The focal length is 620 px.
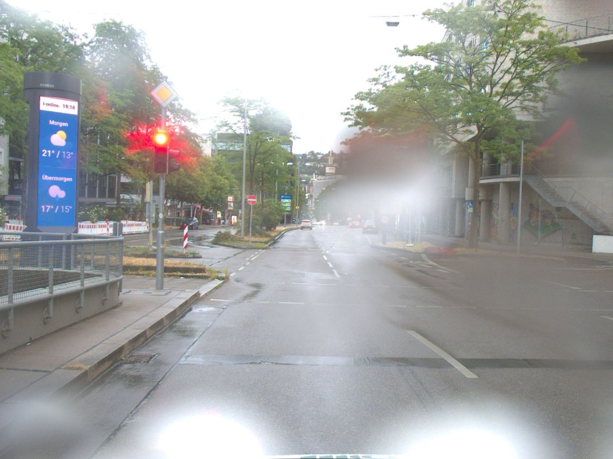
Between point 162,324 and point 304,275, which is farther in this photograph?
point 304,275

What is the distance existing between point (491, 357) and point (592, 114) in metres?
37.4

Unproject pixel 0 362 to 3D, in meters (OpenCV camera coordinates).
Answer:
(-2.99, 1.24, 6.10)

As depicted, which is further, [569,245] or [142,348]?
[569,245]

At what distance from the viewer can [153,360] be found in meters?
7.25

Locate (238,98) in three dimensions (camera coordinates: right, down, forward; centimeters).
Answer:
(-517, -943, 4687)

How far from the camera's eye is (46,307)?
7442 millimetres

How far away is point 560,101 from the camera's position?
1652 inches

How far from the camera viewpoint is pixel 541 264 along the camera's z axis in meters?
28.3

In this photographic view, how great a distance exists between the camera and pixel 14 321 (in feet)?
21.2

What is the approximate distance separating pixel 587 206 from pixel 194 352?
3878 cm

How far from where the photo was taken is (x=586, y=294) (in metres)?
15.1

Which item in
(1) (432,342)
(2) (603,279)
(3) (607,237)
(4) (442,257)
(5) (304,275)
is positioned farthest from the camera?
(3) (607,237)

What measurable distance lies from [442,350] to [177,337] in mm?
3562

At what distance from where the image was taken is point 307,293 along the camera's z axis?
46.3 ft

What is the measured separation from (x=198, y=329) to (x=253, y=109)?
40112mm

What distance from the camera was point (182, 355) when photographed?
24.7ft

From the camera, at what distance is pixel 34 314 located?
715 centimetres

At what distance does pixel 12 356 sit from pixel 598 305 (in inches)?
443

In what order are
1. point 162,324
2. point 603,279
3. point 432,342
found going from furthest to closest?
1. point 603,279
2. point 162,324
3. point 432,342

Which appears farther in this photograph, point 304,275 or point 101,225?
point 101,225

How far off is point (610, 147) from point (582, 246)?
22.0 meters

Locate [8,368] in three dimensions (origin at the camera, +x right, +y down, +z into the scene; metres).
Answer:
(-2.82, 1.26, 5.91)
